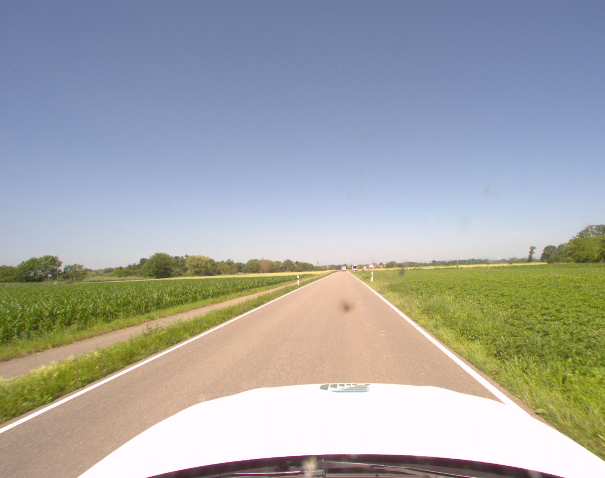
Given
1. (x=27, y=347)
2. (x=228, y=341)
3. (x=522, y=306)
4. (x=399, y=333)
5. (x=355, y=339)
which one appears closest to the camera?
(x=355, y=339)

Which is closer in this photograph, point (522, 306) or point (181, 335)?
point (181, 335)

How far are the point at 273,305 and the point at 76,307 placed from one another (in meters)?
7.34

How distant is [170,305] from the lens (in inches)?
670

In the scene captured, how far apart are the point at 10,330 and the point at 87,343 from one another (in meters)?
2.02

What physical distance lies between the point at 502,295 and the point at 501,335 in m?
10.2

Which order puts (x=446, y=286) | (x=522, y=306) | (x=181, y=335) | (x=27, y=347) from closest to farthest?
1. (x=181, y=335)
2. (x=27, y=347)
3. (x=522, y=306)
4. (x=446, y=286)

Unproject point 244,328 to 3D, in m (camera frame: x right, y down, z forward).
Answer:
(-1.54, 2.42, 8.53)

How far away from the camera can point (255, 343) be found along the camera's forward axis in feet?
21.4

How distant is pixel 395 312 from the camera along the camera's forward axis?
9781 mm

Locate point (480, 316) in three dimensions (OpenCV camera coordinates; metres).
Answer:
(4.49, 1.91, 7.16)

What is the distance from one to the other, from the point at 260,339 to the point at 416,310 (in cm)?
488

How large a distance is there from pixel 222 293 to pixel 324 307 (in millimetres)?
13581

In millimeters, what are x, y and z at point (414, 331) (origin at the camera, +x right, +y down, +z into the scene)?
(2632, 2112, 6777)

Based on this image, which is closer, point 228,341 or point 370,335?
point 370,335

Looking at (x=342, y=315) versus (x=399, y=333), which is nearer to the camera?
(x=399, y=333)

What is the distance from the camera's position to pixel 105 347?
7701 mm

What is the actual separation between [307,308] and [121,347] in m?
6.28

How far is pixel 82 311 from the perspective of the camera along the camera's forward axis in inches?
500

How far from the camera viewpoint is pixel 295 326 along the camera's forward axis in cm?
812

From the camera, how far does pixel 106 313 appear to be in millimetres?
12780

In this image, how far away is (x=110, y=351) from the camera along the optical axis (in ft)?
21.2

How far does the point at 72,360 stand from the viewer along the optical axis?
6449mm
